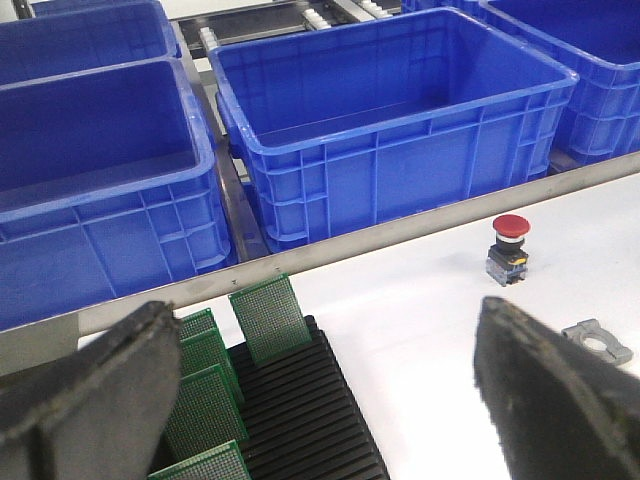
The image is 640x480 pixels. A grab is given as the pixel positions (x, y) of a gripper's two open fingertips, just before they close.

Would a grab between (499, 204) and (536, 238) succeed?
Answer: No

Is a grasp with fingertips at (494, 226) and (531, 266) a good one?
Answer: Yes

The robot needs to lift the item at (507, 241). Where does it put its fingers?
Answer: [[481, 243], [537, 250]]

